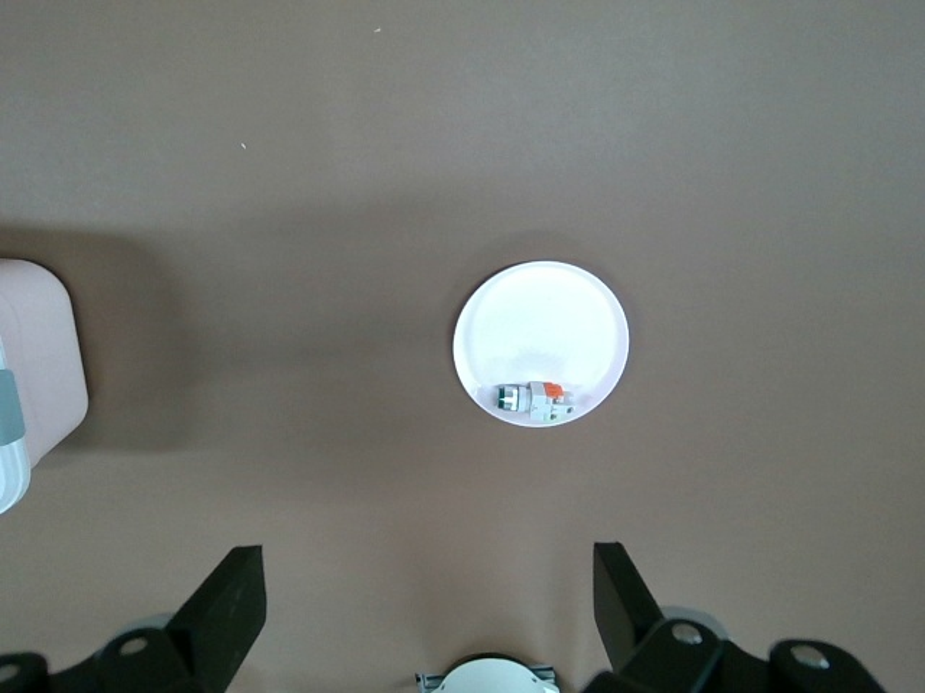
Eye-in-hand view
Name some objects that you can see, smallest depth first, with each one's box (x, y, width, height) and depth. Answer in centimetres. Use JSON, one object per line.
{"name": "white plastic container", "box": [0, 260, 88, 253], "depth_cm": 51.8}
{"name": "white round plate", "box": [452, 261, 177, 166], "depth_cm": 59.3}

